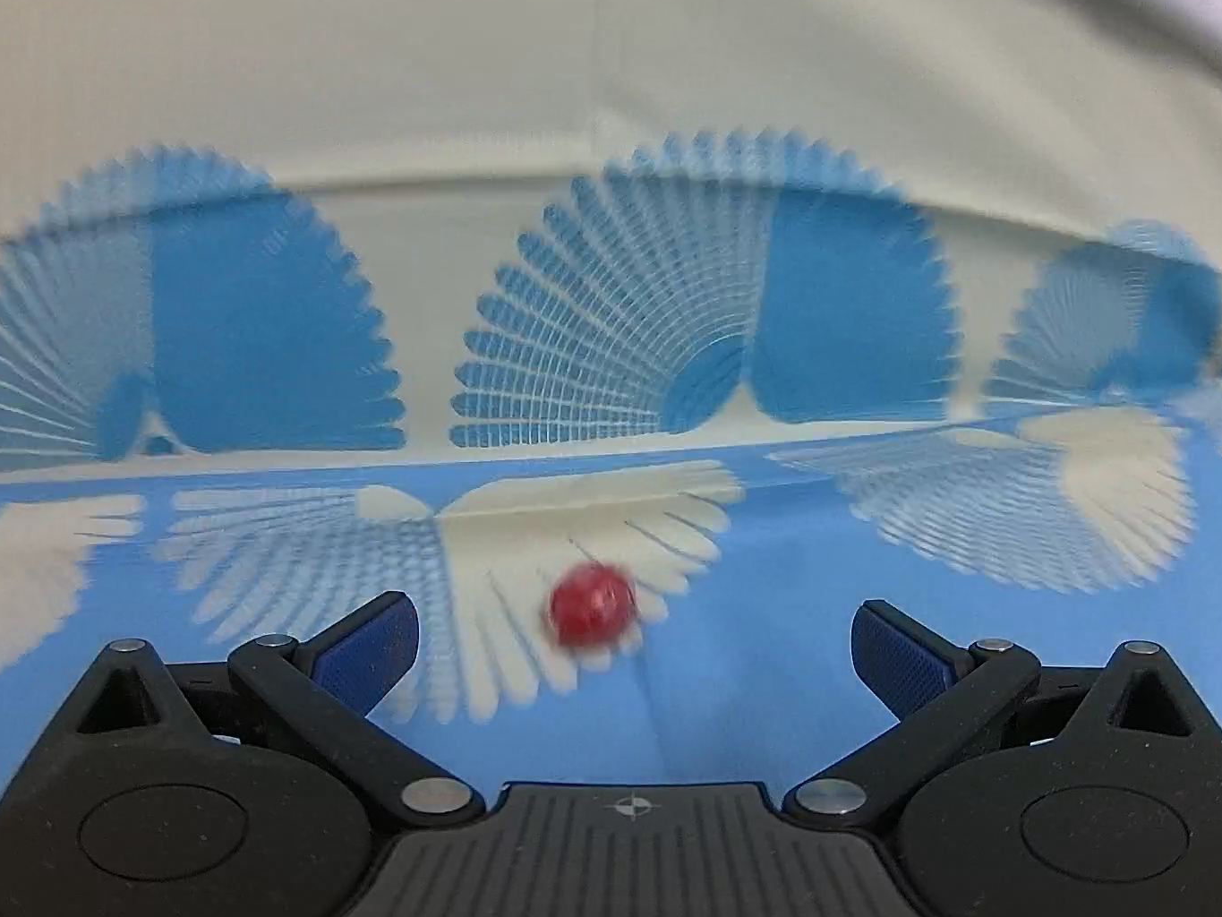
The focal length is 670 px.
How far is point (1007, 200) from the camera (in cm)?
30.8
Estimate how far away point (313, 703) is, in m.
0.072
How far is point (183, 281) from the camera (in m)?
0.247
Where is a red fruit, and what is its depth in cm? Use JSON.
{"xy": [593, 602], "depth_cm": 22.4}
